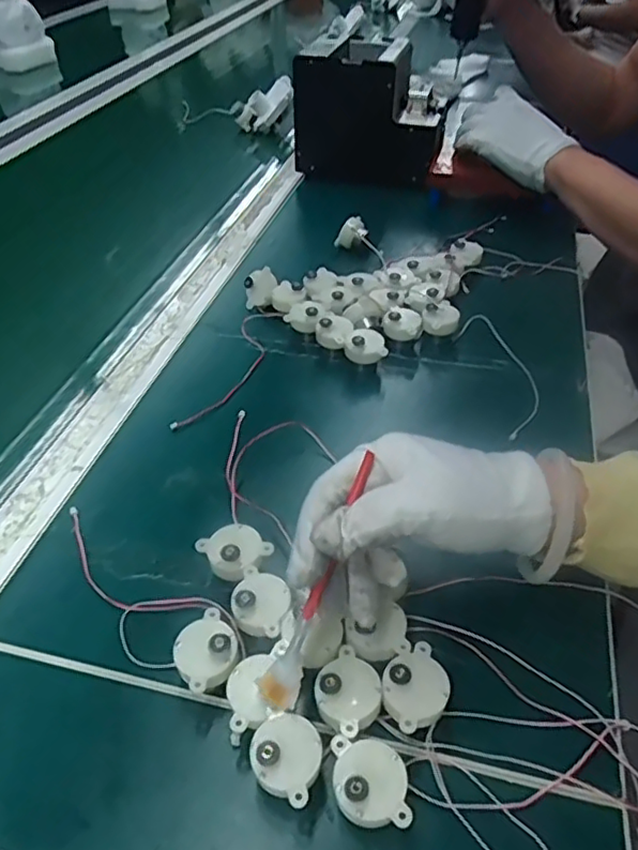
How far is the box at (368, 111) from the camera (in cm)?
82.4
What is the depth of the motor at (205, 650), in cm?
33.1
